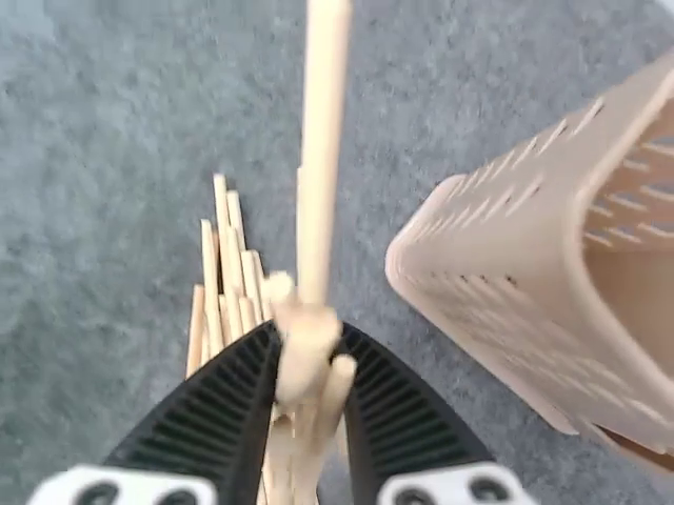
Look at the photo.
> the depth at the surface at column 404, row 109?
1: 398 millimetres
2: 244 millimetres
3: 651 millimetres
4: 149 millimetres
2
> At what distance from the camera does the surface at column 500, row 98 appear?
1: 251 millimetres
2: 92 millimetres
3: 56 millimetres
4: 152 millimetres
1
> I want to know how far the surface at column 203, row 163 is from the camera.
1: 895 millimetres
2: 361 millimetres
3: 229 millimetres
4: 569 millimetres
3
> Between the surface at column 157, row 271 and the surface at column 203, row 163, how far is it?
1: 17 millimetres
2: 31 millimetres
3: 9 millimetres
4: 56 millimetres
4
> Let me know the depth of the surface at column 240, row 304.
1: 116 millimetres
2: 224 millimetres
2
